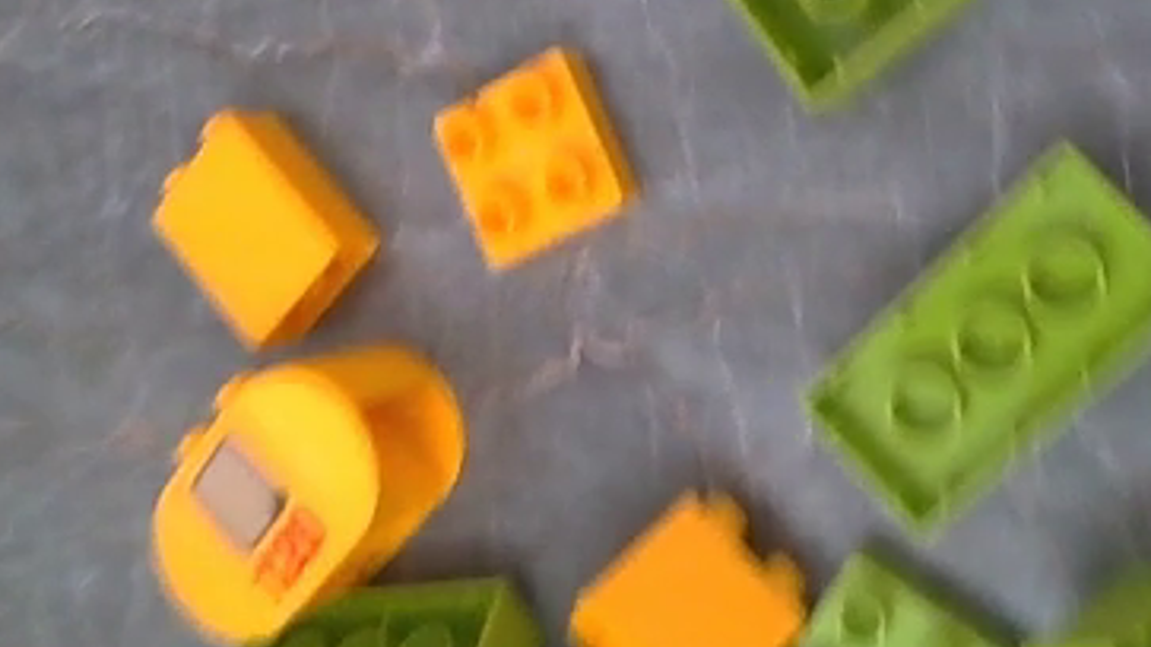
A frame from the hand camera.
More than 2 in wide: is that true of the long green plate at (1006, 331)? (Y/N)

N.

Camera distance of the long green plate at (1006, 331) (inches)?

Estimated at 8 in.

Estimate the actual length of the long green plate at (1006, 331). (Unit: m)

around 0.06 m

